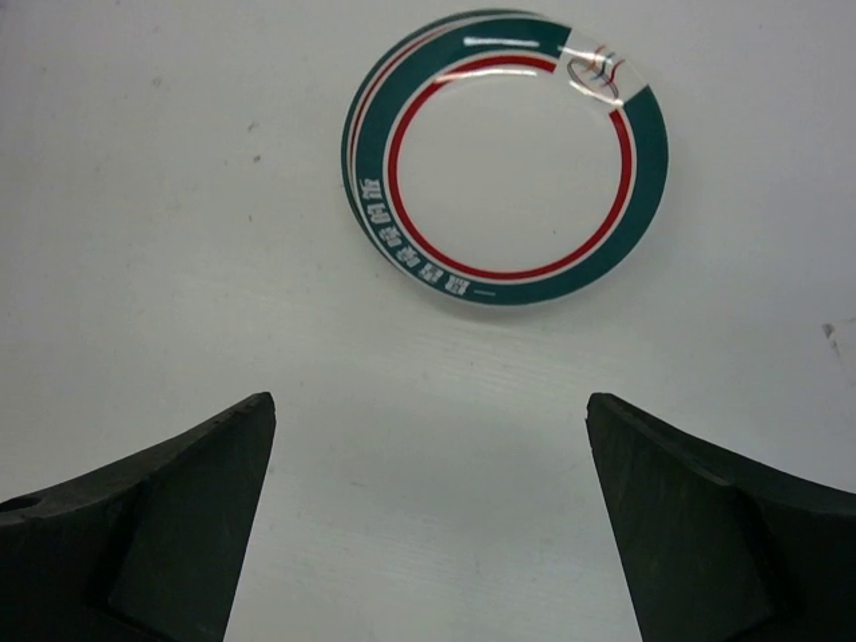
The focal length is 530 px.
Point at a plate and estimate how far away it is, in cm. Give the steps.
Position in the image: (506, 147)
Endpoints: (361, 88), (645, 229)
Span in pixels = sqrt((645 - 361)^2 + (229 - 88)^2) = 317 px
Actual span ≈ 21.2 cm
Depth = focal length * actual span / span in pixels = 530 * 21.2 / 317 = 35.4 cm
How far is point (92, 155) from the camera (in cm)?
40.9
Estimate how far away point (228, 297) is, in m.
0.386
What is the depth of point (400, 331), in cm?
37.4
